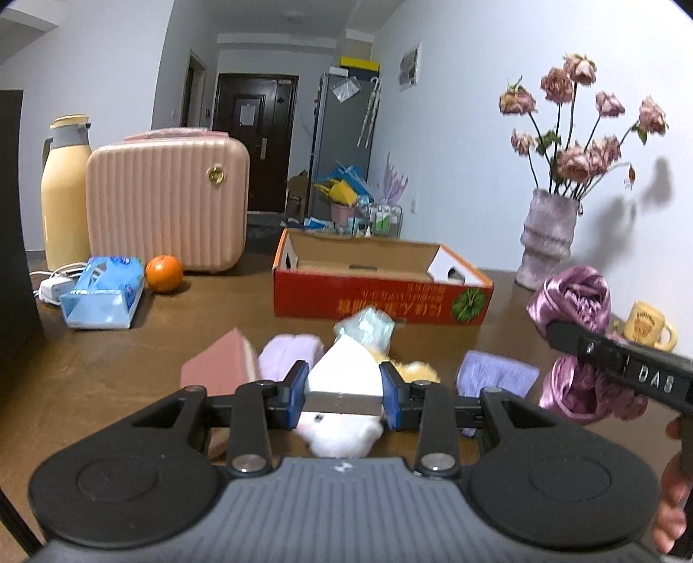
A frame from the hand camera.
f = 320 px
Distance from the pink sponge located at <218, 365> to the teal packet located at <368, 328>?
6.3 inches

How far back from the white plush toy located at <343, 372> is the pink ribbed case located at <166, 203> along the optical axis?
12.7 inches

the depth at pixel <357, 214>?
93.7 inches

Find the difference in distance from the camera, the brown table located at <131, 368> versus the pink sponge located at <218, 365>.
1.7 inches

Determine whether the blue tissue pack located at <103, 292> is located at a distance greater than 7 inches from the camera.
yes

Tell me how far into the scene the teal packet located at <368, 328> sits, measured from the camera.
13.4 inches

